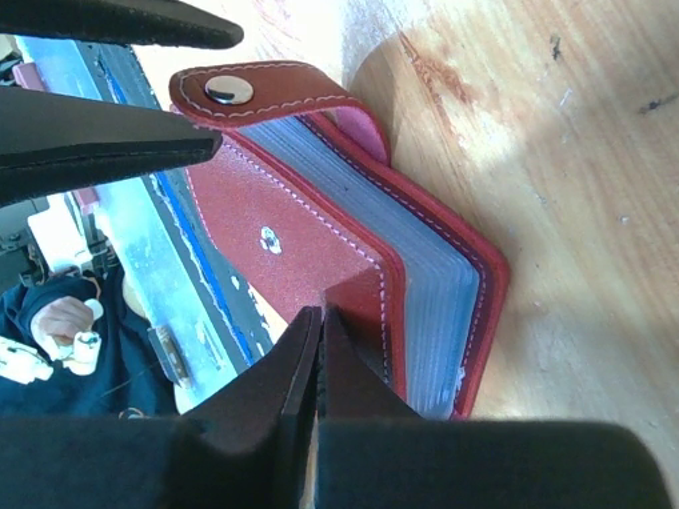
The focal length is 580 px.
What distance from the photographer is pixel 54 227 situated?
3.334ft

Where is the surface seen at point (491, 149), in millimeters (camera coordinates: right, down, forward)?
(30, -20, 111)

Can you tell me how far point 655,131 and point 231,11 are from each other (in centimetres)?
14.6

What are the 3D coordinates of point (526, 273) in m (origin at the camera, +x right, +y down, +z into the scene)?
(0.038, 0.004, 0.117)

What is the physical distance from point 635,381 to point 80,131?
0.364 feet

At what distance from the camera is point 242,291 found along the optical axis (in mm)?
317

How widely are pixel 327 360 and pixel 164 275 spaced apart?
43.2 centimetres

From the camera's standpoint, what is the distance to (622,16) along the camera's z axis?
0.257ft

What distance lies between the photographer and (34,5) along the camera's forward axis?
0.270ft

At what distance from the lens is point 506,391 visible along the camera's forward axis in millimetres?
140

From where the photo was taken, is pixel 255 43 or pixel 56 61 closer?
pixel 255 43

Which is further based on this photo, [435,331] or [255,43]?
[255,43]

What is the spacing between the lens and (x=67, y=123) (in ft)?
0.352

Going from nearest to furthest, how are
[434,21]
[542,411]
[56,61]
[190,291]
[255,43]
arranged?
1. [434,21]
2. [542,411]
3. [255,43]
4. [190,291]
5. [56,61]

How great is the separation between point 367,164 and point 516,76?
0.049m

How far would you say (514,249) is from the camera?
11.7 centimetres

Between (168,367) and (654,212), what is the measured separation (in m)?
0.644

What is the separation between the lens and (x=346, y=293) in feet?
0.423

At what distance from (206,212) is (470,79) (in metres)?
0.110

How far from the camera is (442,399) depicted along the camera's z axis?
0.452 feet

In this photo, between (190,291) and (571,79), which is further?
(190,291)

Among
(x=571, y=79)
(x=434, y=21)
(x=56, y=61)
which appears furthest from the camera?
(x=56, y=61)

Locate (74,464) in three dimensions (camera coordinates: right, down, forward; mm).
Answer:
(-15, 12, 32)
